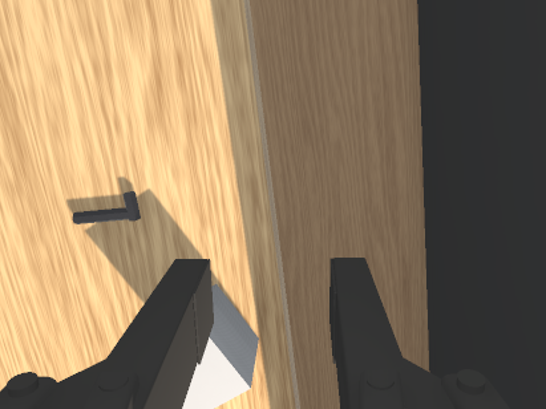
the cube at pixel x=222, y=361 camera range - 26.6 cm
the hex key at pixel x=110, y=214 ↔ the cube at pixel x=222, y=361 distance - 10.1 cm
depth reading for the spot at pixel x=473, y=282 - 69.2 cm
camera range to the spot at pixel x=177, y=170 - 28.0 cm
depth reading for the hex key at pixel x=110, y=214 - 28.4 cm
